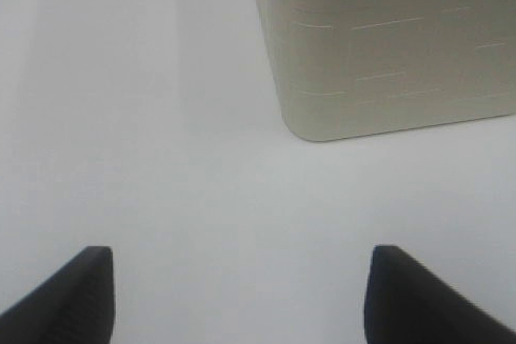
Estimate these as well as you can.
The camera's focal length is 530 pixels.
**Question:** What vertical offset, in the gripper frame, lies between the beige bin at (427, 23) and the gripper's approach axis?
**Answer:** up 2.5 cm

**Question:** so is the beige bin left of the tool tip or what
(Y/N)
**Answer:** N

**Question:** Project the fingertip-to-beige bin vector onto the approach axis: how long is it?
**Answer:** 23.9 cm

